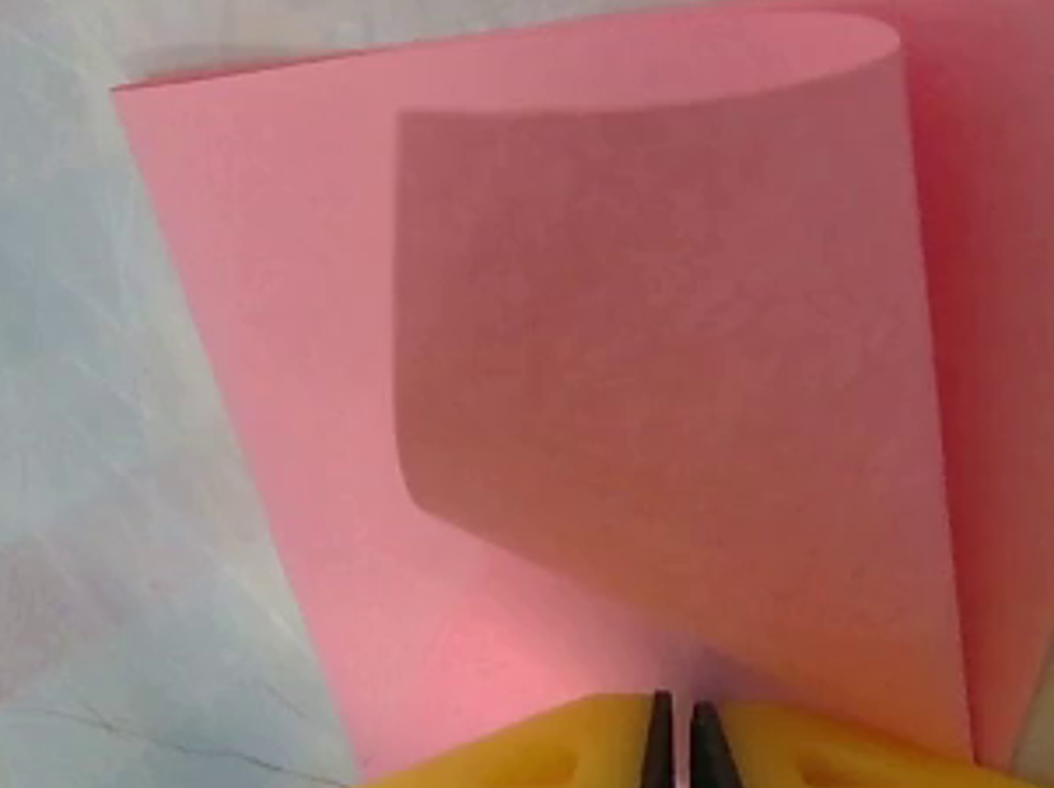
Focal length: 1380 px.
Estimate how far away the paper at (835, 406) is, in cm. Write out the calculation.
Actual size ≈ 4.4 cm
Edges: (700, 8), (952, 747)
Size in the image = sqrt((952 - 700)^2 + (747 - 8)^2) = 781 px
Distance = focal length * actual size / size in the image = 1380 * 4.4 / 781 = 7.8 cm
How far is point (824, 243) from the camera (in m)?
0.07
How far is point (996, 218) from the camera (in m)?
0.06
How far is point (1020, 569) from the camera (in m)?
0.07
